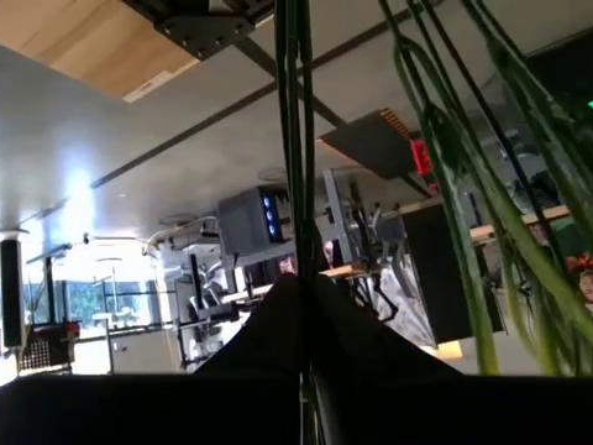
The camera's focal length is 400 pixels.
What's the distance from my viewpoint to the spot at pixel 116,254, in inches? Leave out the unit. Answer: 158.3
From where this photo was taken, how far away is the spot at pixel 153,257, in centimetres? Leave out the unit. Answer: 436.6
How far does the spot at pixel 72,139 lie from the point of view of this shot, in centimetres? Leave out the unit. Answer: 190.7
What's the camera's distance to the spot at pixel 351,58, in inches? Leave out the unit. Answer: 73.3
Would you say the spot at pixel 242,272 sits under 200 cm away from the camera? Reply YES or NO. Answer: NO.
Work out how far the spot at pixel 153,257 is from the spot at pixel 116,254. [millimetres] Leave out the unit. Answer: 445
